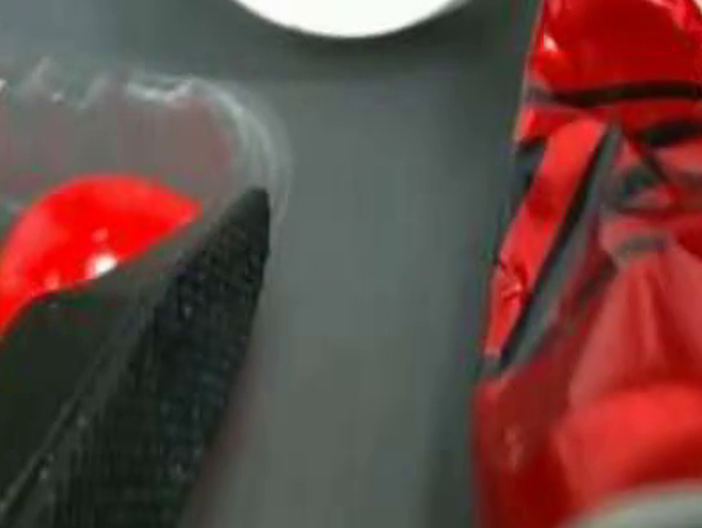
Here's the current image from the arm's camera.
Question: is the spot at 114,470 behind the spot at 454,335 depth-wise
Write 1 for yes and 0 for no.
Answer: 0

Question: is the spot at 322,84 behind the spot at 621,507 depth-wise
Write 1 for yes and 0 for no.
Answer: 1

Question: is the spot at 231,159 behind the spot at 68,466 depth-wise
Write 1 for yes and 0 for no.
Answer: 1

